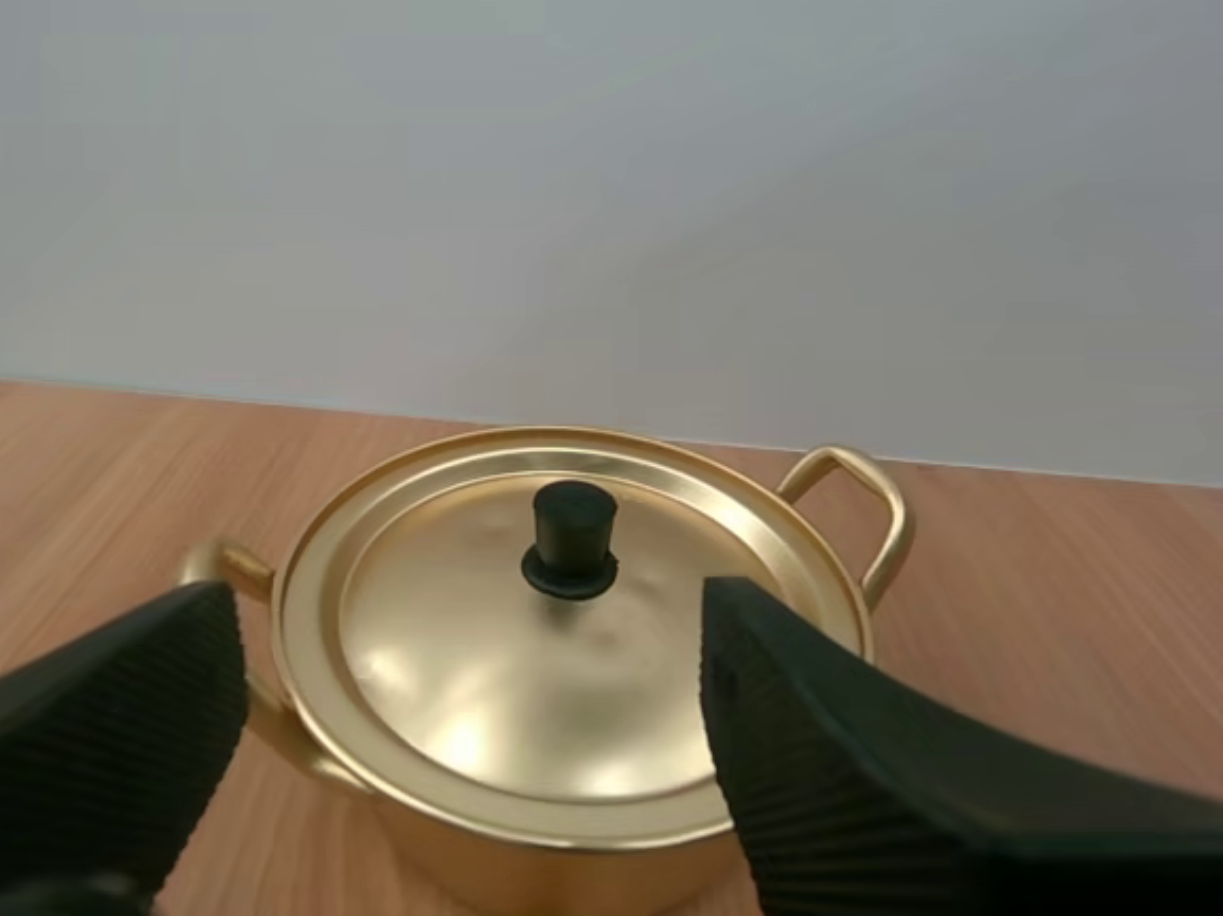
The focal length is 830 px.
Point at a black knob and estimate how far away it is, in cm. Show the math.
Position in the image: (573, 537)
Edges: (569, 480), (569, 599)
Apparent size = 599 - 480 = 119 px
True size ≈ 3.2 cm
Distance from the camera = focal length * true size / apparent size = 830 * 3.2 / 119 = 22.3 cm
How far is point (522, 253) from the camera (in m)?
0.398
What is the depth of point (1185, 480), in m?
0.449
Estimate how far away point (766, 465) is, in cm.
42.5
